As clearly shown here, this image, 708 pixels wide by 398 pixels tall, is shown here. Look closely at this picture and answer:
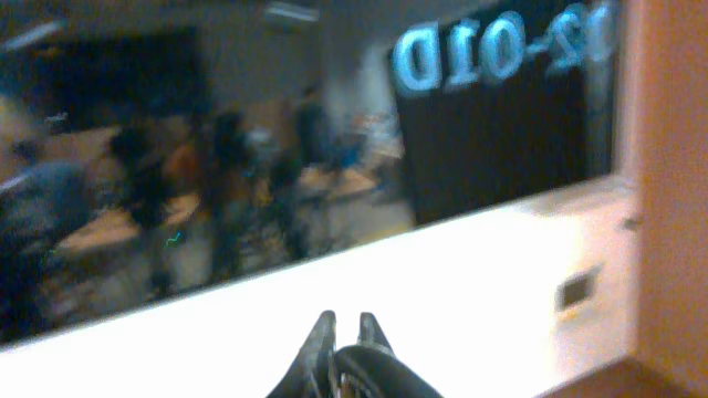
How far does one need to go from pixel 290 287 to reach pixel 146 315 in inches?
7.96

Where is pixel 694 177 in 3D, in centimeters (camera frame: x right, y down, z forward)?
(57.7, -3.5, 59.8)

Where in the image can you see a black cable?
(371, 370)

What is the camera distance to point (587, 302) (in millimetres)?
678

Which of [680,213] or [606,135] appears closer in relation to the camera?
[680,213]

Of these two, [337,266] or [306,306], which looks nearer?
[306,306]

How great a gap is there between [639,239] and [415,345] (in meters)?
0.503

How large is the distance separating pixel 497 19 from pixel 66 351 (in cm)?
78.7

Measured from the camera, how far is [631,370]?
737 millimetres

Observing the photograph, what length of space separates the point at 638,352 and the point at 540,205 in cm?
42.4

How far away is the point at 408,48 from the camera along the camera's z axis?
547 millimetres

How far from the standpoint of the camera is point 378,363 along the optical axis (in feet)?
0.211

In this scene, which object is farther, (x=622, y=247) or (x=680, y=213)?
(x=622, y=247)

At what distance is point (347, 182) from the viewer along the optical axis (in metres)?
0.572

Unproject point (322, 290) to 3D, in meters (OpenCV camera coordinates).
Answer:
(-0.041, 0.134, 0.524)

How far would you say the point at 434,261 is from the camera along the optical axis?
562 millimetres

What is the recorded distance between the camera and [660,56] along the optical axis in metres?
0.609

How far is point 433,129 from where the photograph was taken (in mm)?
585
